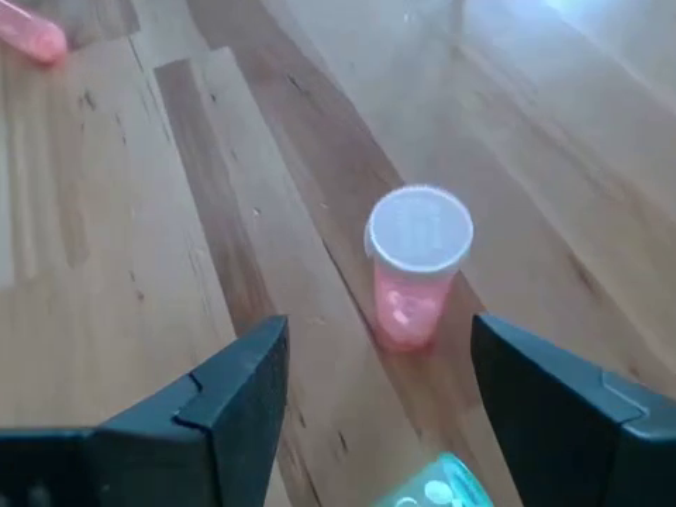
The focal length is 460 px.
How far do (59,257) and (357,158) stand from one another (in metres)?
0.14

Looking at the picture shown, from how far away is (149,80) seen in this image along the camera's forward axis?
9.89 inches

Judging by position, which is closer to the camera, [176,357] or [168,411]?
[168,411]

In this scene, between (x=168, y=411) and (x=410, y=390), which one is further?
(x=410, y=390)

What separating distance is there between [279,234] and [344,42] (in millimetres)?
132

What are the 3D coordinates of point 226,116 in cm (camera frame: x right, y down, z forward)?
(-5.6, -6.9, 23.2)

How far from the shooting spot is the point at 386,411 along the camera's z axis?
0.15 m

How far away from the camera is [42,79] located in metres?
0.26

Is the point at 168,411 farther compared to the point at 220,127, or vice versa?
the point at 220,127

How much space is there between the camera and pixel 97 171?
0.22 metres

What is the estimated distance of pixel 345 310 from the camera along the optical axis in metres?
0.17

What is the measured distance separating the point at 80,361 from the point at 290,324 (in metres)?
0.08

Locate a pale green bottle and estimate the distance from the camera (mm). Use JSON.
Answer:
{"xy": [435, 485], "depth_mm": 130}

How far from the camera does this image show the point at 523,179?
198 mm

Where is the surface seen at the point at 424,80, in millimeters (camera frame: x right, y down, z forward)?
(45, -89, 236)

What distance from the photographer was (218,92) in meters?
0.24

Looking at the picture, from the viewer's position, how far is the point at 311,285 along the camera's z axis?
0.18 metres

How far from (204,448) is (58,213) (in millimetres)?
190
